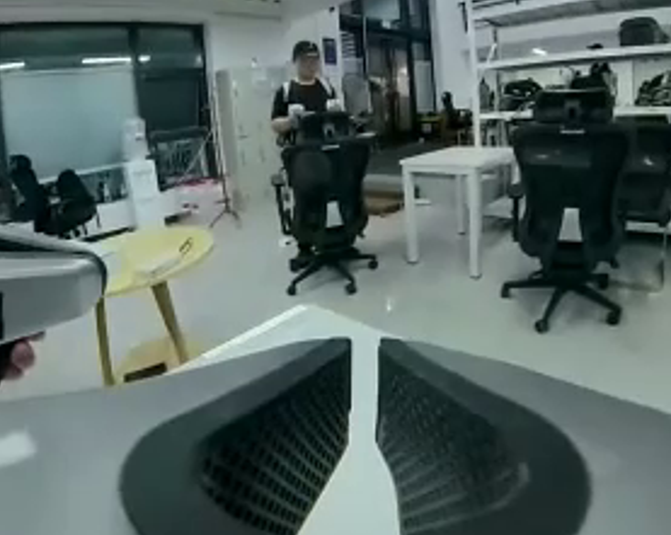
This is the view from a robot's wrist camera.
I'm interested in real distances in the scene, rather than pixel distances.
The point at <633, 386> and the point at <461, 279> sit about 123 cm from each other.
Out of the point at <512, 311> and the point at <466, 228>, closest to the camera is the point at <512, 311>.
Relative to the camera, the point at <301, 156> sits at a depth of 196 cm.
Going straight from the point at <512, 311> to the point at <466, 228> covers 135 cm.
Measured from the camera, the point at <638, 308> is 165 cm away.
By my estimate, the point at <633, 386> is 125 cm from the camera.
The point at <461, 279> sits 234 cm from the camera.
